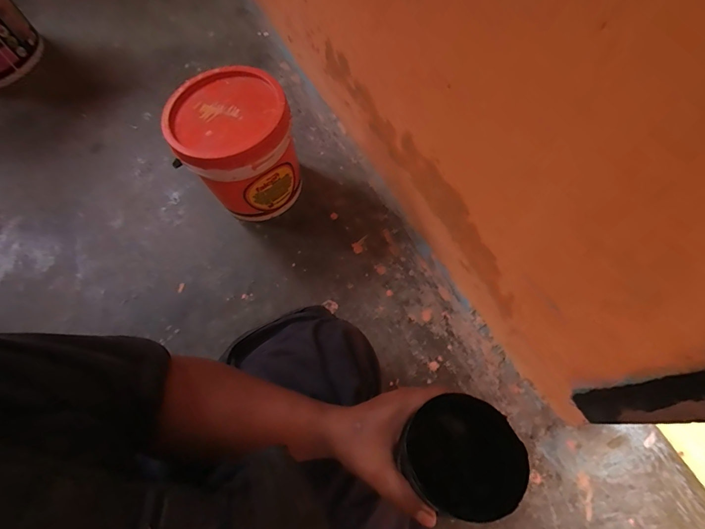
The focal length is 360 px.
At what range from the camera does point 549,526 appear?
0.487m

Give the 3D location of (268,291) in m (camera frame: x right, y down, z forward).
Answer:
(-0.150, 0.049, 0.650)

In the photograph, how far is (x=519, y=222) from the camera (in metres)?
0.399

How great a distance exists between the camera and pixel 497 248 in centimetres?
46.0

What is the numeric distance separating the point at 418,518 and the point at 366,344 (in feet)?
0.716

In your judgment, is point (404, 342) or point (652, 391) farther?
point (404, 342)

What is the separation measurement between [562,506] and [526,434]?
0.309 feet

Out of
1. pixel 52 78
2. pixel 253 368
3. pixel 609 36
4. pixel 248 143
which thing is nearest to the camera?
pixel 609 36

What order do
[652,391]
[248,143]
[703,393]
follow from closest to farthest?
1. [703,393]
2. [652,391]
3. [248,143]

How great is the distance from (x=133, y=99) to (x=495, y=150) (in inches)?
38.74

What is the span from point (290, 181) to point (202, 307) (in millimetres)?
275

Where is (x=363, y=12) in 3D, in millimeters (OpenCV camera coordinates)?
(15, -363, 525)

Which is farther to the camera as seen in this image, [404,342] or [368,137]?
[368,137]

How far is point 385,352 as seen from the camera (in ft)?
1.952

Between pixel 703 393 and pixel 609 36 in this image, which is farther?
pixel 703 393

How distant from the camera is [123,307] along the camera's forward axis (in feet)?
2.175

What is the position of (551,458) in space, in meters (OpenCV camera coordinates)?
(0.282, 0.276, 0.517)

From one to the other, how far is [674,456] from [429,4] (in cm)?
70.4

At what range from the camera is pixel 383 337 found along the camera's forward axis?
604 mm

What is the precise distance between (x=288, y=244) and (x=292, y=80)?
41.1cm

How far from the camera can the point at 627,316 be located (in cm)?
32.3

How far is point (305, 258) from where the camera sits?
2.186 ft

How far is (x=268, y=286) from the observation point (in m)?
0.654
